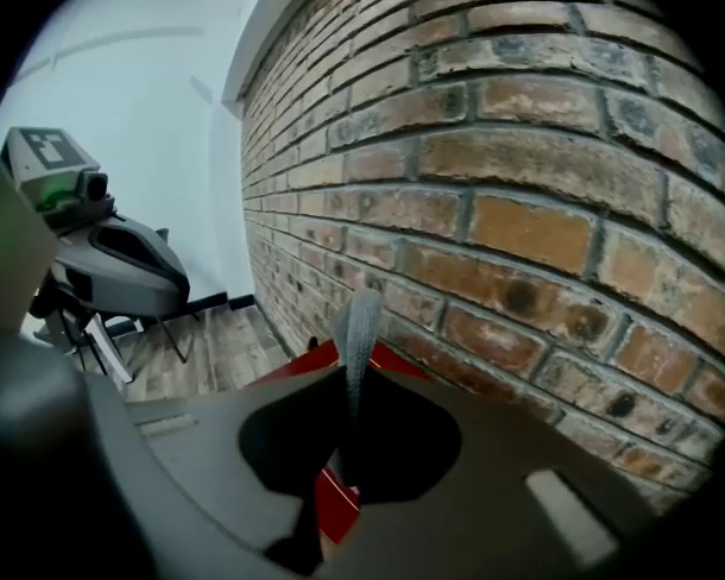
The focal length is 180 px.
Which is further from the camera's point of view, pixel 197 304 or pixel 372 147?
pixel 197 304

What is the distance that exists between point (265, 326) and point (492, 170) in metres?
1.244

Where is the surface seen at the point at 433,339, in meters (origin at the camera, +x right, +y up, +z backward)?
(0.092, -0.065, -0.223)

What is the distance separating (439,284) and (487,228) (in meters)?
0.080

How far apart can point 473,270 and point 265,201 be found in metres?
0.703

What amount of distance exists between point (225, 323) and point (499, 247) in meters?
1.406

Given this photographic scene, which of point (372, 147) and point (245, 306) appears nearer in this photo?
point (372, 147)

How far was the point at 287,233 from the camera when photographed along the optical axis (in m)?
0.482

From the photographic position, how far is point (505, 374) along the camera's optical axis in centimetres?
16.0

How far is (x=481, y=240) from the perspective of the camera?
0.150 meters

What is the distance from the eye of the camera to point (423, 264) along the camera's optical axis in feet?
0.673

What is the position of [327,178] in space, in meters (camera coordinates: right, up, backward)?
(-0.063, 0.200, -0.286)

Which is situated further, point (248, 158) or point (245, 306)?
point (245, 306)

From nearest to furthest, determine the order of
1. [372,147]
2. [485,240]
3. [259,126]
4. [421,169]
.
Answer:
[485,240] < [421,169] < [372,147] < [259,126]

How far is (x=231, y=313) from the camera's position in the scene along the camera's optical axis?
114.2 centimetres

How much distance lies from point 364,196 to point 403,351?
239mm

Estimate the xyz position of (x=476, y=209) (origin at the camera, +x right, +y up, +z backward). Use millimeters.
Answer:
(108, 75, -145)

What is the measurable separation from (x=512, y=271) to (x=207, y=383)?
1.112 meters

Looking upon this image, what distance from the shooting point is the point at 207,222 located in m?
0.916

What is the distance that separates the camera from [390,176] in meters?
0.199

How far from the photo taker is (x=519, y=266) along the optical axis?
13.1cm

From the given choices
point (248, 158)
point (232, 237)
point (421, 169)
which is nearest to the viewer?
point (421, 169)

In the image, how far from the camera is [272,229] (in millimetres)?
573
